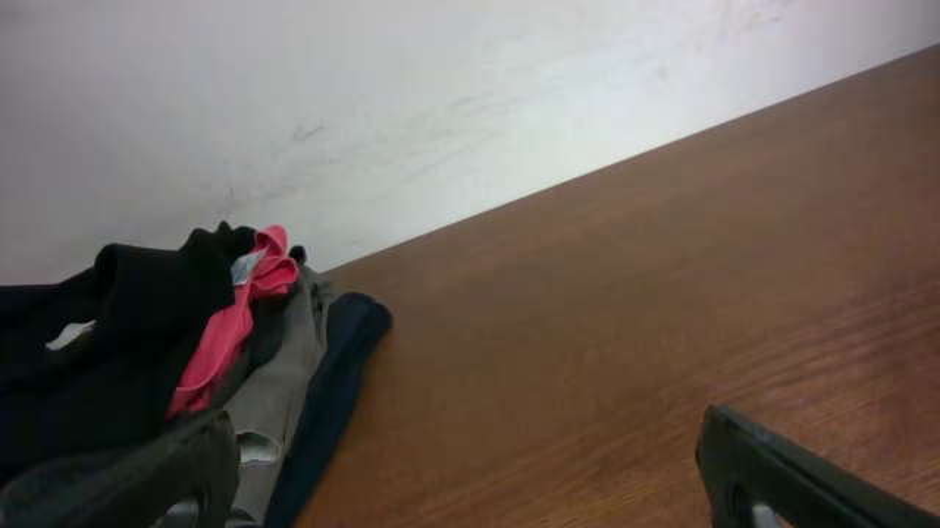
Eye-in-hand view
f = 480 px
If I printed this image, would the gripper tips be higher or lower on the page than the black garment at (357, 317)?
Lower

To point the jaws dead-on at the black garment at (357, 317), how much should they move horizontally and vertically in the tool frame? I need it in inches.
Left 4.1 in and down 6.4 in

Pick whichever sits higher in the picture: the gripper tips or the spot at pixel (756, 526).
The gripper tips

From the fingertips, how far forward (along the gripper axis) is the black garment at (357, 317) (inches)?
11.7 in

